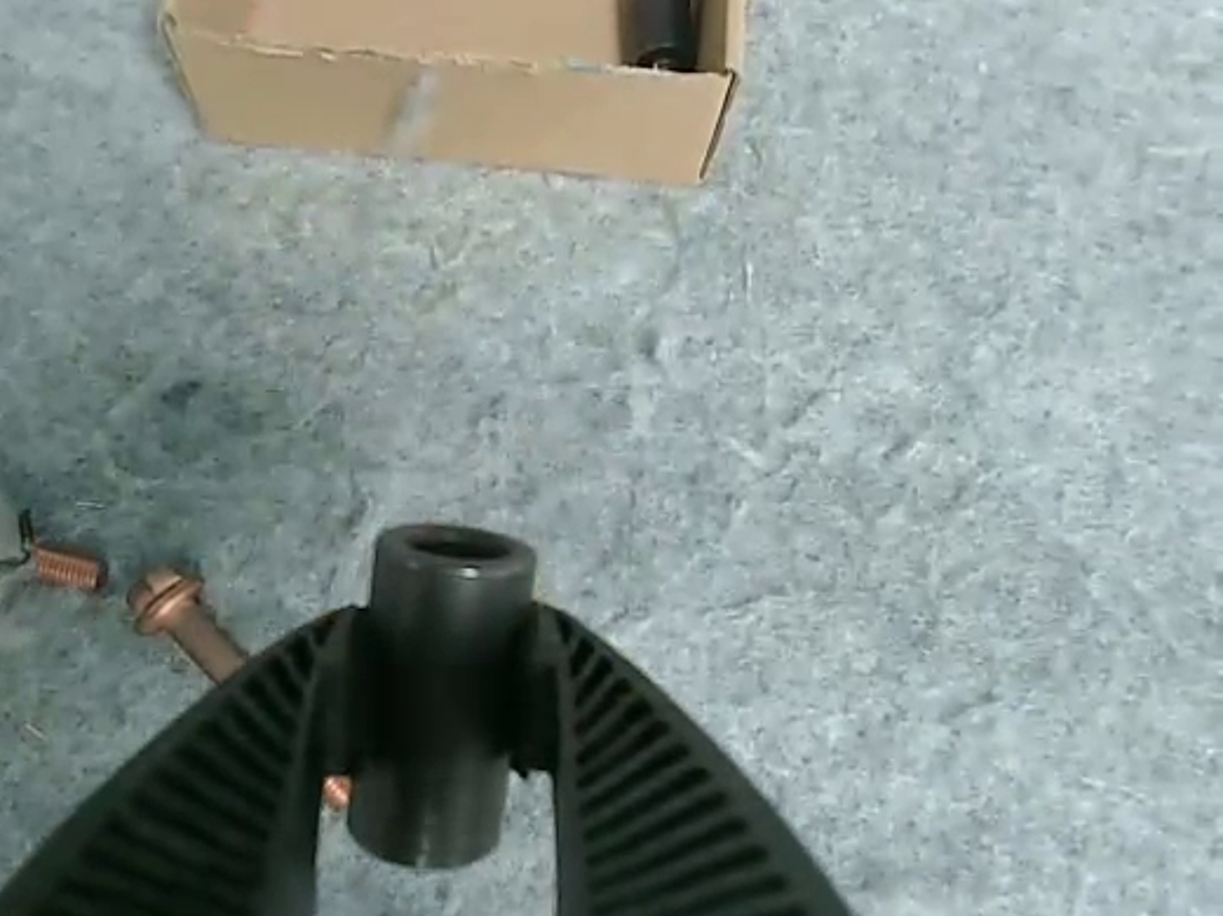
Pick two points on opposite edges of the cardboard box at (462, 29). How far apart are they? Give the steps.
Physical size: about 14.9 cm
Edge pixels: (163, 29), (742, 29)
Apparent size = 742 - 163 = 579 px
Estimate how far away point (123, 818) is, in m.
0.088
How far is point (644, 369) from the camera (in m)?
0.295
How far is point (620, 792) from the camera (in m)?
0.097
